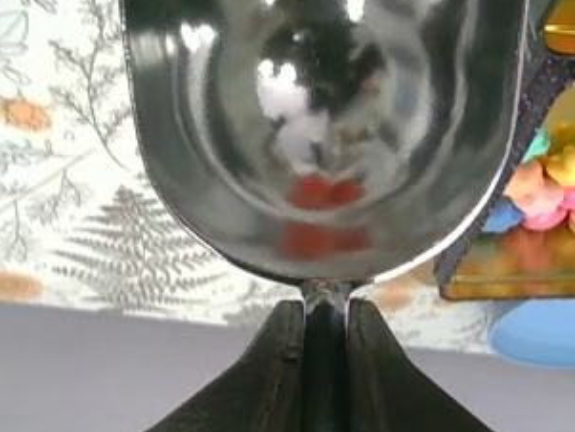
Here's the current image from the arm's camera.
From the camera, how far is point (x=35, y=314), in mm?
approx. 510mm

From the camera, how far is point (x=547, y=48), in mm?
approx. 204mm

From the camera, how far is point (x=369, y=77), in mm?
approx. 120mm

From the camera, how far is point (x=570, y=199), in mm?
approx. 350mm

